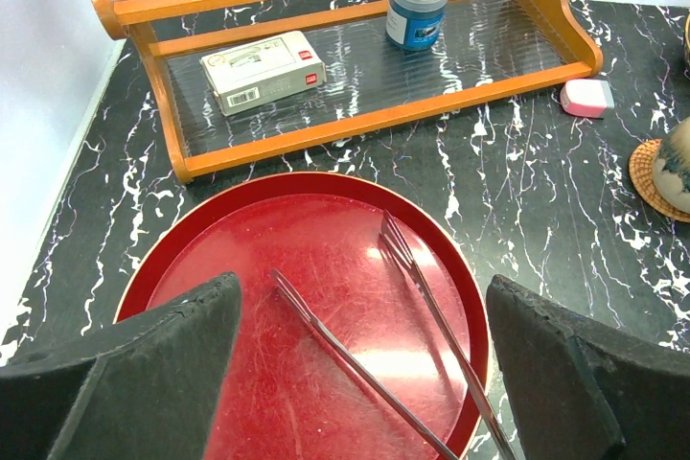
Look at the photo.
From the camera's view, to reach the white box at [262, 71], which way must the blue can travel horizontally? Left.
In the image, does the white box at [262, 71] appear up or down from the woven coaster at [640, 163]? Up.
In this wrist-camera shot, is the white box at [262, 71] to the right or the left of the woven coaster at [640, 163]? Left.
